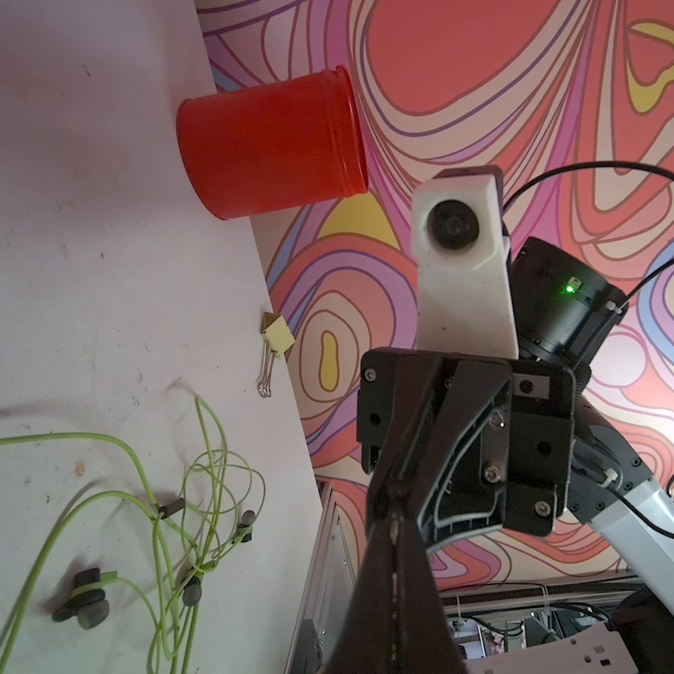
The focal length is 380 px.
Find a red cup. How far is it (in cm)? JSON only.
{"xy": [272, 146], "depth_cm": 33.2}
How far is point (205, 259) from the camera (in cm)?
34.9
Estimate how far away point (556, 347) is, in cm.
23.6
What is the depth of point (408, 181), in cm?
50.1
